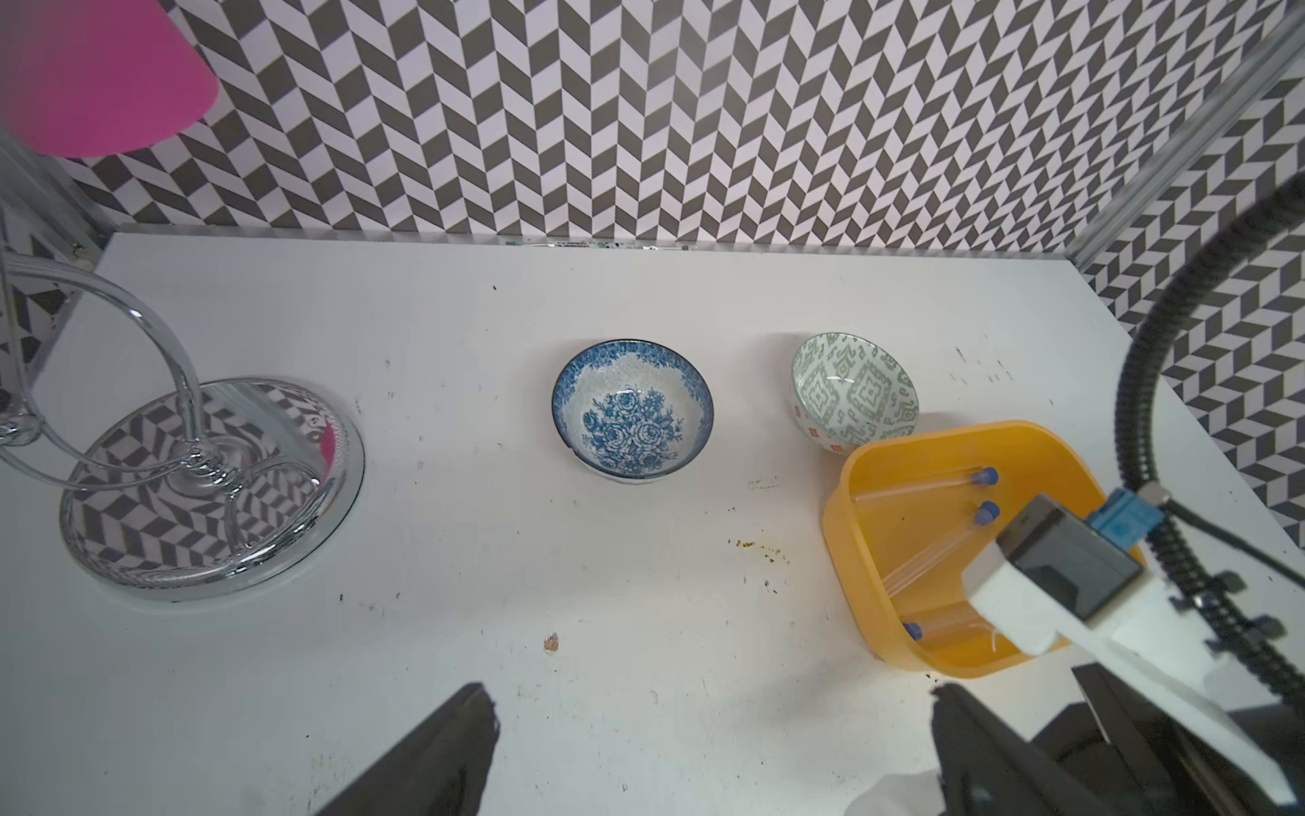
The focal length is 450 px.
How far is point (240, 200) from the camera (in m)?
0.409
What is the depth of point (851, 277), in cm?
57.3
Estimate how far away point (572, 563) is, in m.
0.333
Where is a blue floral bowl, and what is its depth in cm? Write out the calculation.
Pixel: (632, 398)
Endpoints: (581, 460), (683, 358)
Apparent size = sqrt((683 - 581)**2 + (460 - 358)**2) = 144 px
Actual size ~ 11.3 cm
Distance from the camera = focal length * actual size / apparent size = 450 * 11.3 / 144 = 35.3 cm
